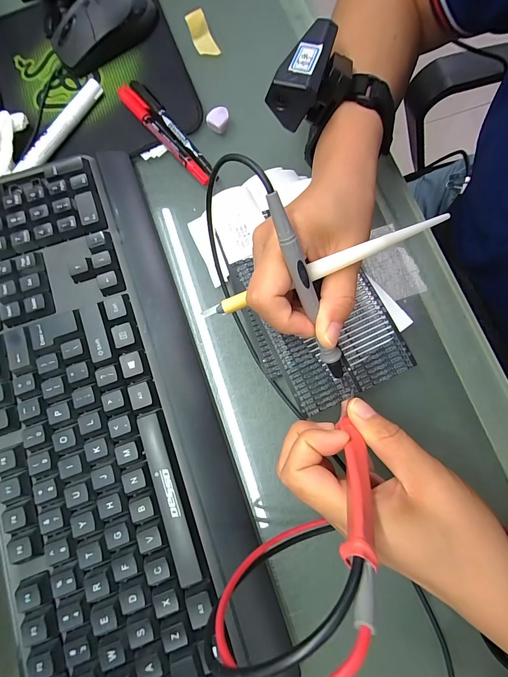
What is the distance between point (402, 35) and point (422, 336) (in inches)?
9.13

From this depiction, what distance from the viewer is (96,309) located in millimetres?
251

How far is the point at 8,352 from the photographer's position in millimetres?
239

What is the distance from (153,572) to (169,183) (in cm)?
31.9

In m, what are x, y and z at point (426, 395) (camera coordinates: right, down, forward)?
(0.131, 0.043, 0.243)

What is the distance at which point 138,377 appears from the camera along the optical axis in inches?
9.36

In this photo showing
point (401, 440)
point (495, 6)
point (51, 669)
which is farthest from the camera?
point (495, 6)

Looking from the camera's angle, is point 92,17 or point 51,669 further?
point 92,17

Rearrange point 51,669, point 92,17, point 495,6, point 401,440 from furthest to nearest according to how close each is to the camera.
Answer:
point 92,17, point 495,6, point 51,669, point 401,440

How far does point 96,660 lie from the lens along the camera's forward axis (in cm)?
19.5

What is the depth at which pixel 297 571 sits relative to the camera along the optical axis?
9.10 inches

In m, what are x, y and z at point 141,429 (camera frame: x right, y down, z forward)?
(-0.081, 0.065, 0.229)

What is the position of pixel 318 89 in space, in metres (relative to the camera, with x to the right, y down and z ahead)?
(0.043, -0.164, 0.211)

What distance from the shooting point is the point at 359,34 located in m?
0.242

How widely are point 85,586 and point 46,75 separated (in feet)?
1.584

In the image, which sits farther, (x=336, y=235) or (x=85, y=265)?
(x=85, y=265)

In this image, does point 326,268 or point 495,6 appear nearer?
point 326,268

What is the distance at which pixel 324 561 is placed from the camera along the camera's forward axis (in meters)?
0.234

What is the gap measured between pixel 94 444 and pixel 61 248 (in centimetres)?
16.5

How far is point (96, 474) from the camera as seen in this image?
0.722 ft

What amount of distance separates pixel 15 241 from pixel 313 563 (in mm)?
344

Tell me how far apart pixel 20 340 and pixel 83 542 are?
152 mm

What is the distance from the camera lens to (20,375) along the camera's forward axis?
0.771 ft
